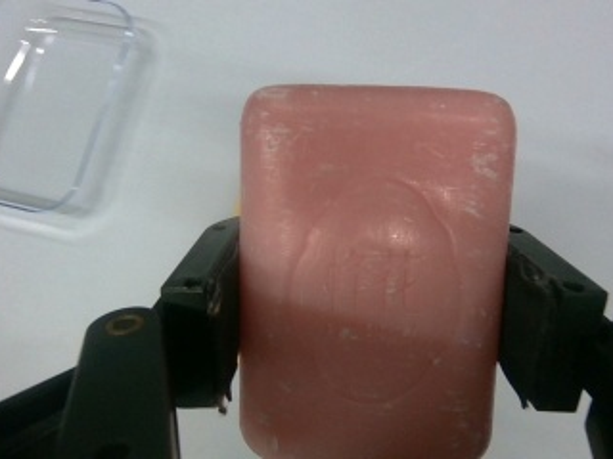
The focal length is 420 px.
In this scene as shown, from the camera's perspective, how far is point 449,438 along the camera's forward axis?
0.242ft

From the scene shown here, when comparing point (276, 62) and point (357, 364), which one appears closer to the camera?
point (357, 364)

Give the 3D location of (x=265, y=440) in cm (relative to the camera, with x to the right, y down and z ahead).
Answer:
(-0.7, 3.9, 7.6)

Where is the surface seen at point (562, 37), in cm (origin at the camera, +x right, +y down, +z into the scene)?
(15.4, -11.6, 24.5)

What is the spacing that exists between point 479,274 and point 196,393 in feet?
0.170

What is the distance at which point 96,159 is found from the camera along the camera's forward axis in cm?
26.3

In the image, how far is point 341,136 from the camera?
0.223 feet

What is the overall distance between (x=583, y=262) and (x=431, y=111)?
201mm

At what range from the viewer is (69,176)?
26.3 cm

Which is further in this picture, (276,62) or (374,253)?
(276,62)

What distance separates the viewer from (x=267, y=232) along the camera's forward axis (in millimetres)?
71

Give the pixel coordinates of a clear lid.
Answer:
[33,109]

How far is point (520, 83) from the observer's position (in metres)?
0.242

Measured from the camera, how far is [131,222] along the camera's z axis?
25.3 centimetres

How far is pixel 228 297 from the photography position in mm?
75

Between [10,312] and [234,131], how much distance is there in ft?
0.561

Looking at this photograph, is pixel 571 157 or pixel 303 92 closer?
pixel 303 92
